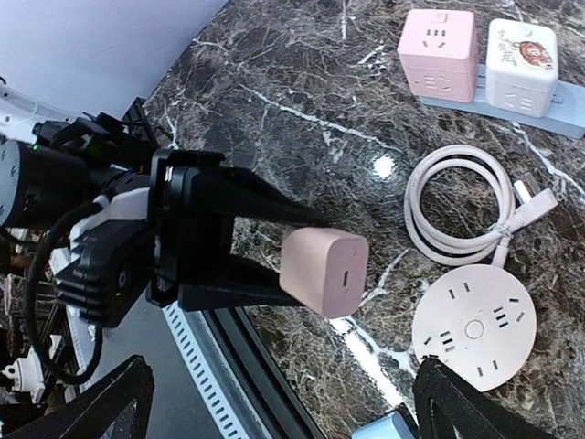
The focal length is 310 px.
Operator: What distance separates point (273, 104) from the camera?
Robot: 0.398 meters
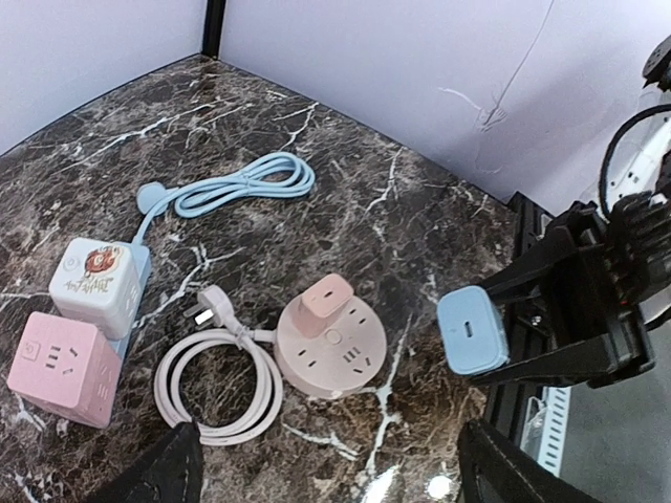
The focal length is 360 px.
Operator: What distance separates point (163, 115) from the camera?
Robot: 0.489 meters
